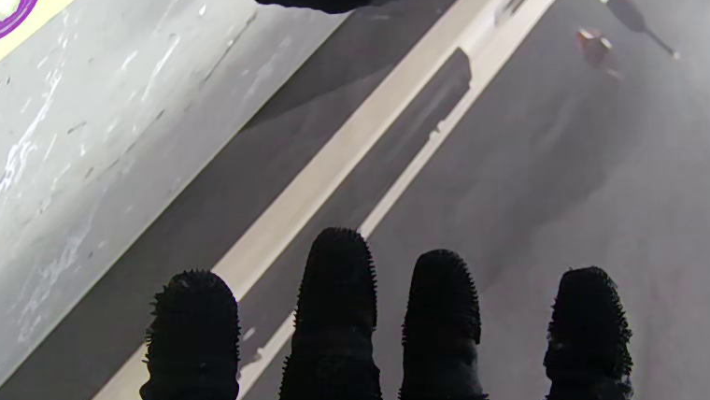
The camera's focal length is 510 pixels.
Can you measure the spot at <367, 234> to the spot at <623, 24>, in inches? 21.0 inches
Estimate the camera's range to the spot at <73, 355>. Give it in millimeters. 468 millimeters
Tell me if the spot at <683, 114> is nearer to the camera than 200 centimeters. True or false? True
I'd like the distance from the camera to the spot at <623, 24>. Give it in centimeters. 75.4 centimeters
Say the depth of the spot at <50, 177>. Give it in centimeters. 32.6 centimeters
